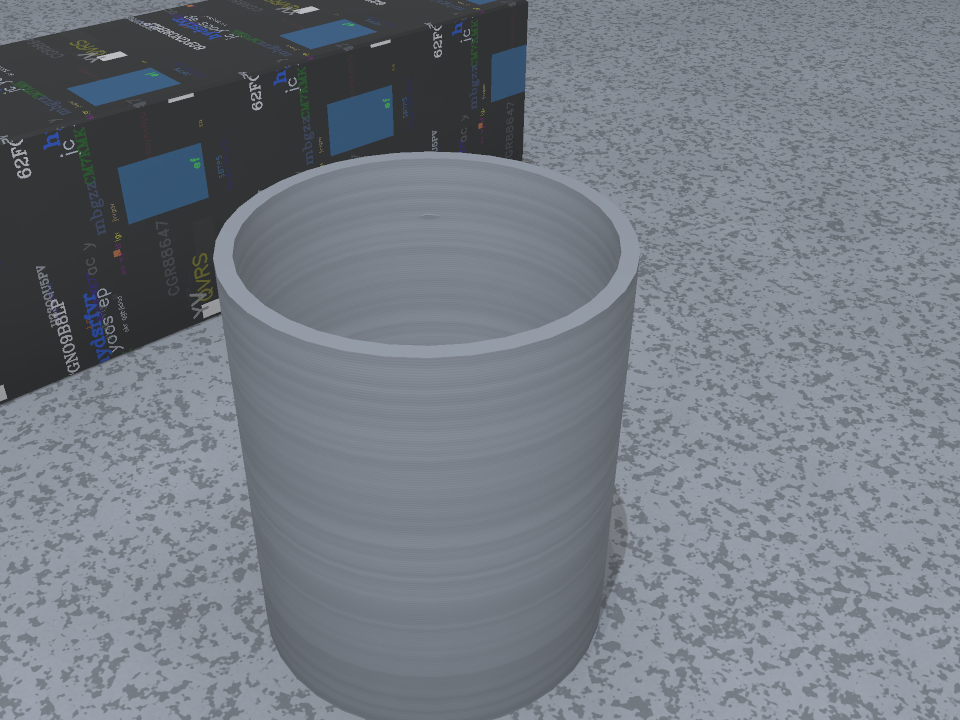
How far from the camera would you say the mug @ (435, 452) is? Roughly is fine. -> roughly 16 centimetres
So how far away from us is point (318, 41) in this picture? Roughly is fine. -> roughly 30 centimetres
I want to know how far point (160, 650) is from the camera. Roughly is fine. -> roughly 21 centimetres
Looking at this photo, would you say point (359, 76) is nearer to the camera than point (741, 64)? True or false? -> true
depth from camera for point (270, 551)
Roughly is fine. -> roughly 19 centimetres
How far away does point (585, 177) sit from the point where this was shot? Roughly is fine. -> roughly 39 centimetres
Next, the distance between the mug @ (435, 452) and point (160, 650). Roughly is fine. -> roughly 9 centimetres
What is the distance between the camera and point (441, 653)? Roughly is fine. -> roughly 18 centimetres
